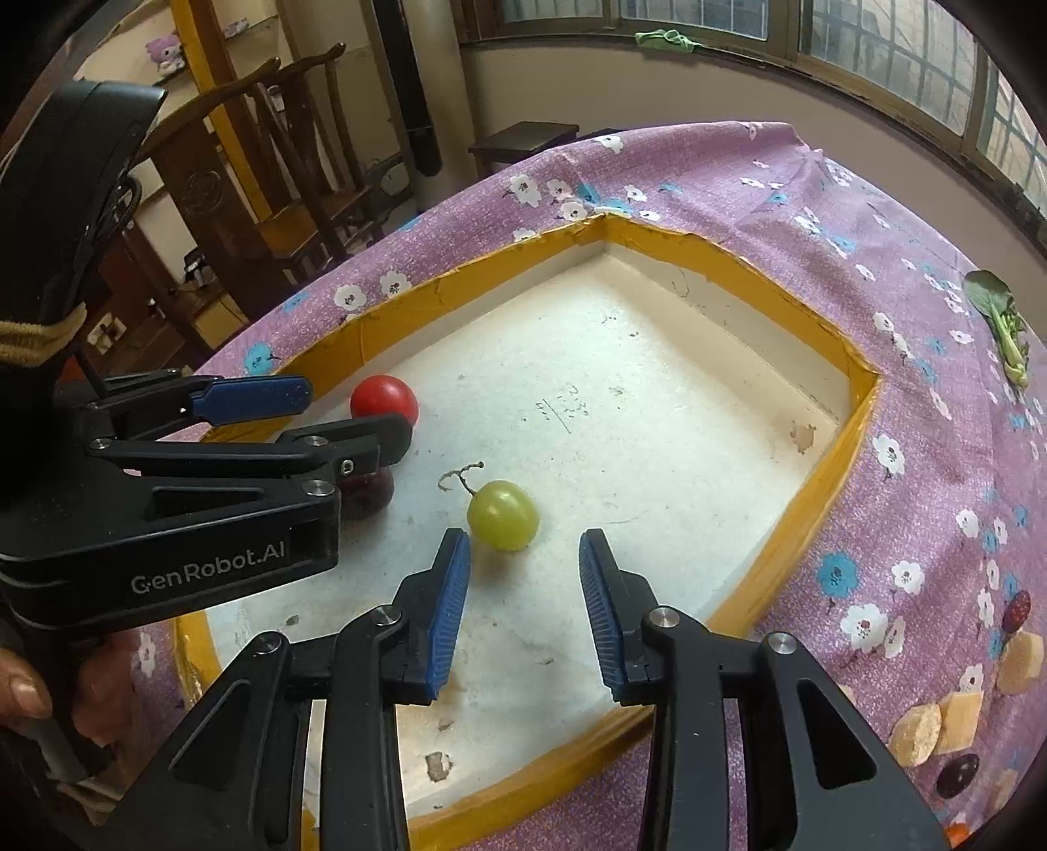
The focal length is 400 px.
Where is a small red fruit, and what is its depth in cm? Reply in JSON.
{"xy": [379, 394], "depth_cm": 16.4}
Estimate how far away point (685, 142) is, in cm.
28.7
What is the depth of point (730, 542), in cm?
14.0
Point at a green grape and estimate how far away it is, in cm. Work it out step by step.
Pixel: (503, 515)
Opposite edges: (477, 491), (529, 543)
Apparent size = √((529 − 477)² + (543 − 491)²) = 74 px
Physical size ≈ 2.6 cm
Distance from the camera = focal length × physical size / apparent size = 400 × 2.6 / 74 = 14.1 cm
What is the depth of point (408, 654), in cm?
6.9
